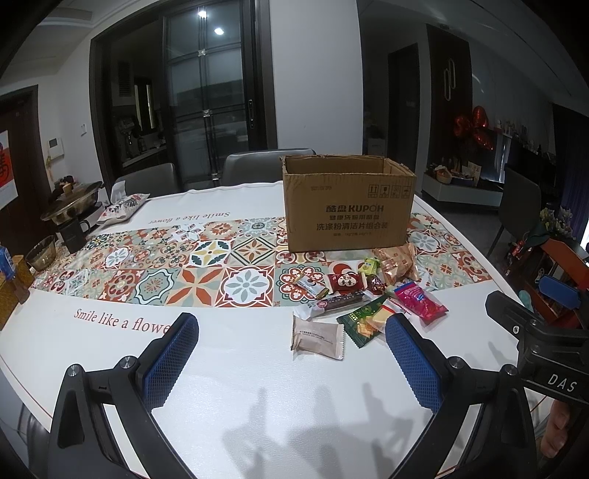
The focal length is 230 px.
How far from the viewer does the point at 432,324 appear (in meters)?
0.27

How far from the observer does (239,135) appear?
1.45m

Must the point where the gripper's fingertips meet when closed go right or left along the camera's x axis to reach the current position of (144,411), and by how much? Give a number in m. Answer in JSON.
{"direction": "left", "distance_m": 0.043}

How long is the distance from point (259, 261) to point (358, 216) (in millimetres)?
193

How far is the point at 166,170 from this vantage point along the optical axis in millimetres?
861

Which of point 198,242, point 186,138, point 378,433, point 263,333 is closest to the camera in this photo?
point 378,433

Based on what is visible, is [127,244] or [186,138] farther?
[186,138]

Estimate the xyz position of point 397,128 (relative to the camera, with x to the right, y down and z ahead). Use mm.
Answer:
(1605, -1869, 2829)

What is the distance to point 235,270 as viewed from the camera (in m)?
0.39

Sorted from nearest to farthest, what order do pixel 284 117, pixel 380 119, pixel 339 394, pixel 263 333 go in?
1. pixel 339 394
2. pixel 263 333
3. pixel 284 117
4. pixel 380 119

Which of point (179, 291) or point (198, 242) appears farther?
point (198, 242)

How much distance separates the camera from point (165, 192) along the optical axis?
2.851ft

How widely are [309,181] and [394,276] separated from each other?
20.1 cm

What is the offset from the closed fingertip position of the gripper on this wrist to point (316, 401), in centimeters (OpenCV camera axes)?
(2.6, 12.6, 7.1)

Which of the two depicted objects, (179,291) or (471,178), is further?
(471,178)

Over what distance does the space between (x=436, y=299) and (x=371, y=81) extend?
4.04 m

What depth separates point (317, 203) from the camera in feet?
1.19

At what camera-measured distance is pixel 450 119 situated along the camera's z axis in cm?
178.5

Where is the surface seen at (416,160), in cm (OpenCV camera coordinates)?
(159.6, -115.3, 241.4)

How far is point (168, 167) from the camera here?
86.1 centimetres

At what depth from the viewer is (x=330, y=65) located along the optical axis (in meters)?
1.09

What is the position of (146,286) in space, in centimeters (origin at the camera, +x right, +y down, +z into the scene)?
(-27.3, 6.7, 35.9)

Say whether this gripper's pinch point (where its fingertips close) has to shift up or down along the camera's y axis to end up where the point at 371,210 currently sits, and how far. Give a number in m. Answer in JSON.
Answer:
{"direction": "up", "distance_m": 0.104}

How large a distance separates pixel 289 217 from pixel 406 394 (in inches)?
12.43

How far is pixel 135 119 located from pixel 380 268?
3597mm

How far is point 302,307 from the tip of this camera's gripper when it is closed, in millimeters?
181

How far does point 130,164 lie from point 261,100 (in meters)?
1.50
